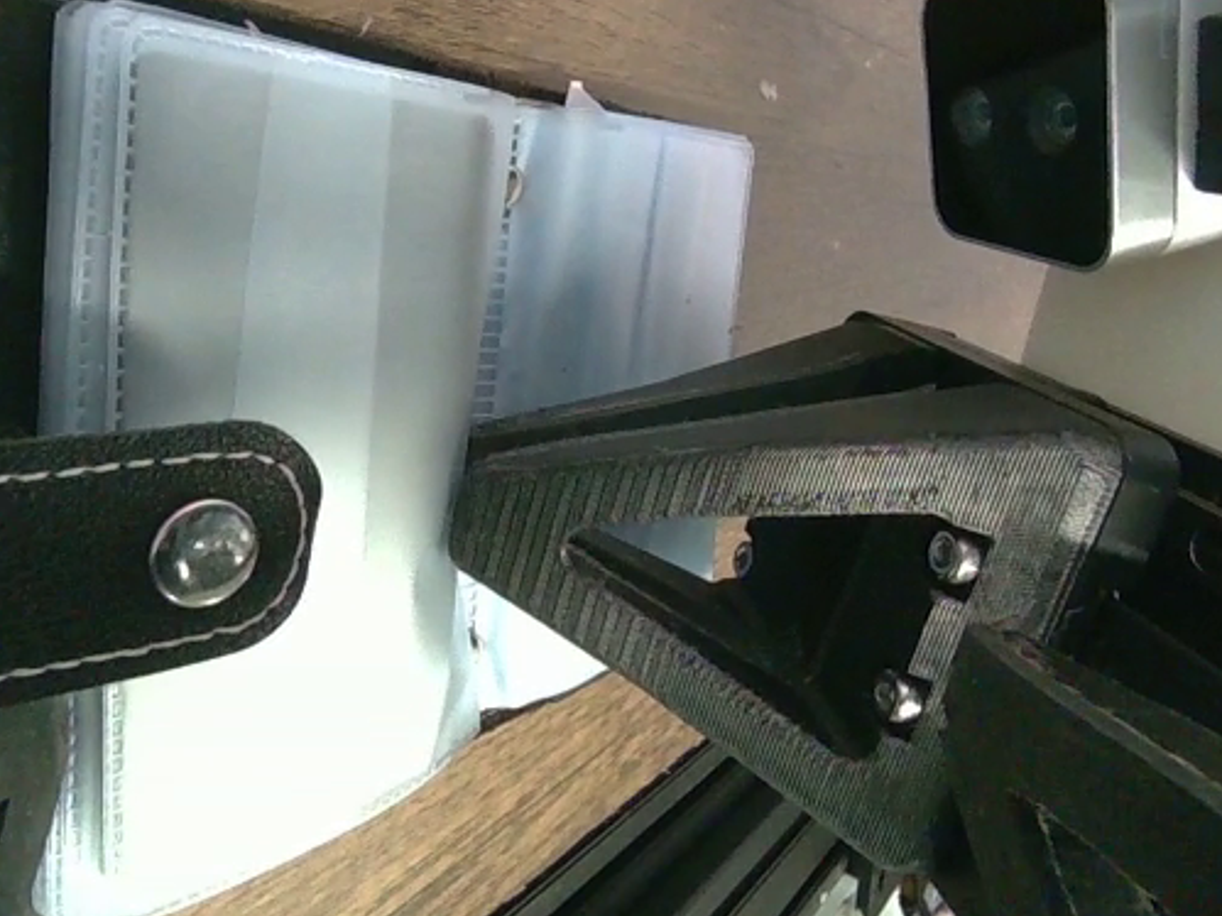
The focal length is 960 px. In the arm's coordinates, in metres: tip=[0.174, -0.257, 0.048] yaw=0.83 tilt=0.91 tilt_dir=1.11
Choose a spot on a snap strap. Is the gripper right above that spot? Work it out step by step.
Snap strap: pixel (50, 559)
Going straight down, the gripper lands at: (314, 609)
Error right in the image ≈ -0.034 m
Error up in the image ≈ 0.021 m
Image right, in the arm's axes = (cos(yaw), sin(yaw)) = (cos(0.83), sin(0.83)) = (0.675, 0.738)
Image up, in the arm's axes = (-sin(yaw), cos(yaw)) = (-0.738, 0.675)
Move = error right × image right + error up × image up = -0.034 × (0.675, 0.738) + 0.021 × (-0.738, 0.675) = (-0.038, -0.011) m
Target = tip + move = (0.174, -0.257) + (-0.038, -0.011) = (0.136, -0.268) m
Distance to move = √((-0.038)² + (-0.011)²) = 0.040 m
Lined up (within 0.02 m)? 0.040 ≥ 0.02, so no
